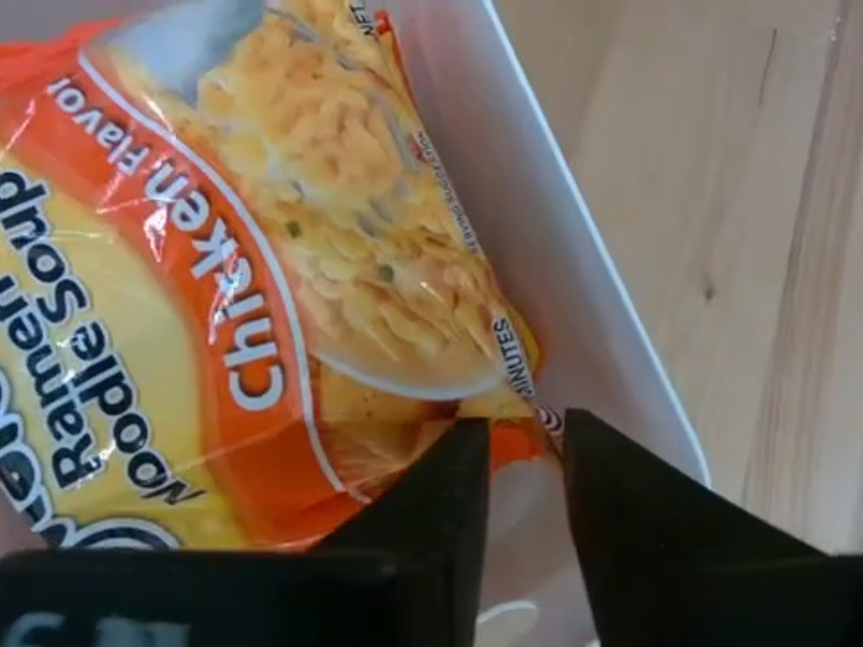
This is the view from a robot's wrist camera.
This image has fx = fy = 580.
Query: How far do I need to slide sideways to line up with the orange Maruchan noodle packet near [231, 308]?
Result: left: 5.6 centimetres
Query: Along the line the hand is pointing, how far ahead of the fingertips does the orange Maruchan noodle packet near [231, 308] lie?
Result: around 1.0 centimetres
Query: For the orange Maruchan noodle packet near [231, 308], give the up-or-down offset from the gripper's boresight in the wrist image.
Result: up: 2.1 centimetres
